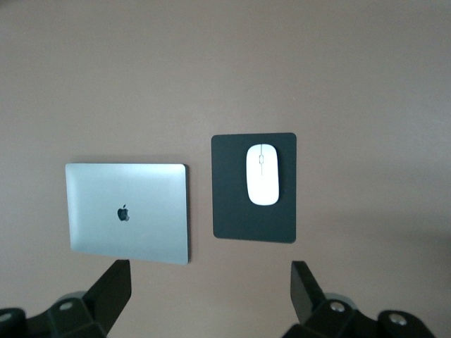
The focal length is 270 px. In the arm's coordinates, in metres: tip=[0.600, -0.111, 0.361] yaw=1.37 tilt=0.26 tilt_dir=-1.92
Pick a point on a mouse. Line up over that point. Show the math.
Mouse: pixel (262, 162)
Spot straight below the gripper: (271, 195)
Offset right in the image ~ -0.015 m
Offset up in the image ~ 0.061 m
Image right, in the arm's axes = (cos(yaw), sin(yaw)) = (cos(1.37), sin(1.37)) = (0.199, 0.980)
Image up, in the arm's axes = (-sin(yaw), cos(yaw)) = (-0.980, 0.199)
Move = offset right * image right + offset up * image up = -0.015 * (0.199, 0.980) + 0.061 * (-0.980, 0.199) = (-0.063, -0.003) m
Goal = tip + move = (0.600, -0.111) + (-0.063, -0.003) = (0.537, -0.114) m
Length of the move = sqrt((-0.063)**2 + (-0.003)**2) = 0.063 m
Already lined up (within 0.02 m)? 0.063 >= 0.02, so no
